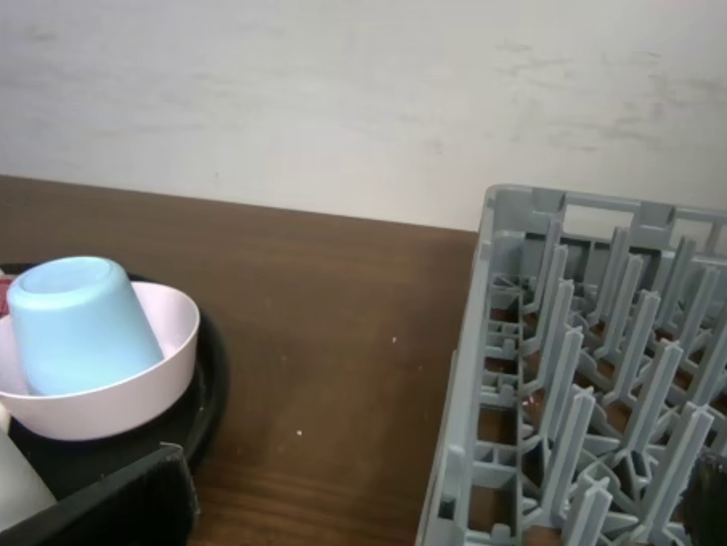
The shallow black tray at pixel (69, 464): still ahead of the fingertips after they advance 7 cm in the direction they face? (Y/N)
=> Y
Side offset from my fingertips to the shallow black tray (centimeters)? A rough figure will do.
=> left 21 cm
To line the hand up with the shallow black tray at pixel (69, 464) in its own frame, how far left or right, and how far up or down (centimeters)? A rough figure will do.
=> left 21 cm, down 14 cm
